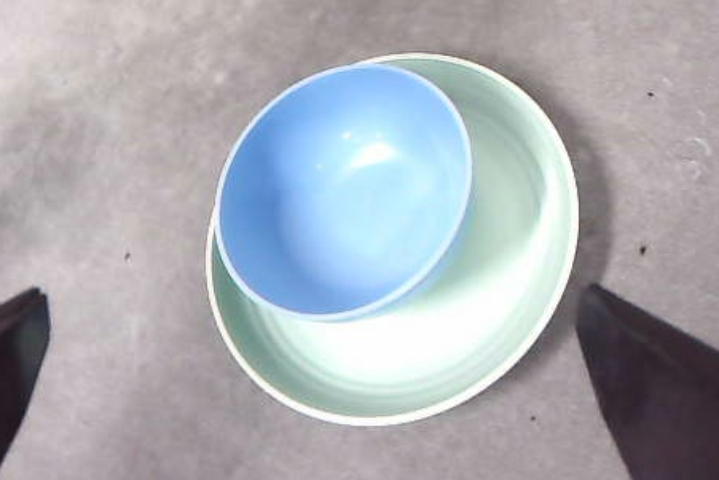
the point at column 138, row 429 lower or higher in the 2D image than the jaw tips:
Lower
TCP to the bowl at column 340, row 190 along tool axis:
26.7 cm
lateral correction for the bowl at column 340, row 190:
Right
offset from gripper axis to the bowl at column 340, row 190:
Right by 1.6 cm, down by 10.5 cm
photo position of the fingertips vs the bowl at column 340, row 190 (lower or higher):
Lower
